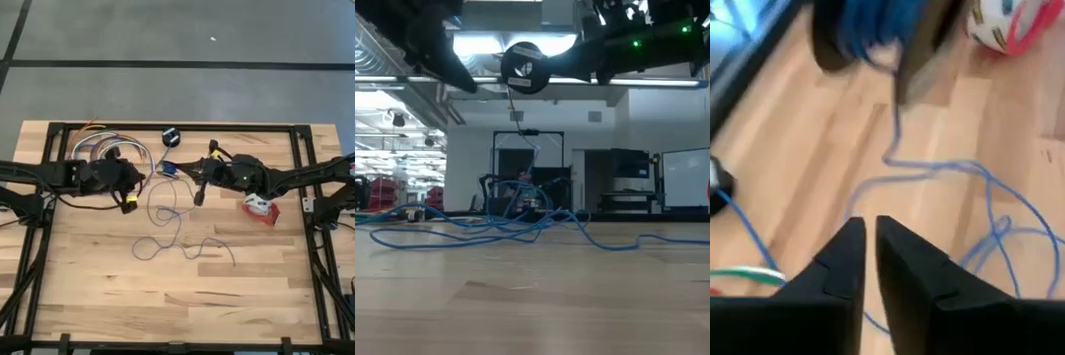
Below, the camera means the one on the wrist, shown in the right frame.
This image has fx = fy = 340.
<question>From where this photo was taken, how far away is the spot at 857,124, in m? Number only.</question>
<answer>0.394</answer>
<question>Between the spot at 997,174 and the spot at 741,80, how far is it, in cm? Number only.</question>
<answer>34.6</answer>
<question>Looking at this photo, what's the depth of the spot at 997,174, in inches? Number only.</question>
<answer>13.5</answer>
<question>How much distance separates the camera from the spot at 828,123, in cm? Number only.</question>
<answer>40.0</answer>
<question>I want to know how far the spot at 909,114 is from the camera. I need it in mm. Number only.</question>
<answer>396</answer>
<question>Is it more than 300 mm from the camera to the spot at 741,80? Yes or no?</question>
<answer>Yes.</answer>
